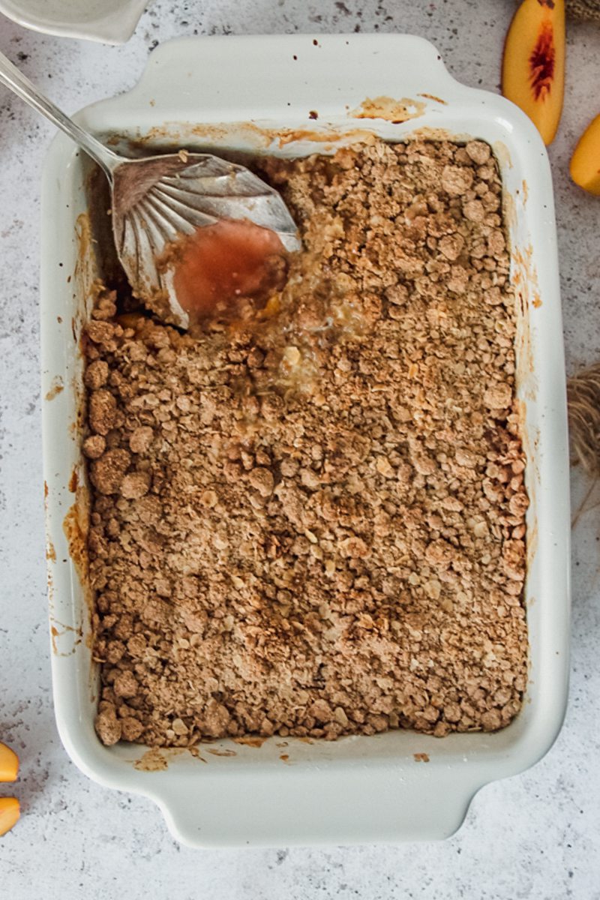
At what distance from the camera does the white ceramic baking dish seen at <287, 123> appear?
Around 57.8cm

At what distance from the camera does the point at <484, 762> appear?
Around 56.9cm

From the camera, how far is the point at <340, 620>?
Around 58.4cm

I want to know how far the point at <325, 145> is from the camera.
Around 59.3cm

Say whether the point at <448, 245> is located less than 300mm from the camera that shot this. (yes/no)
No

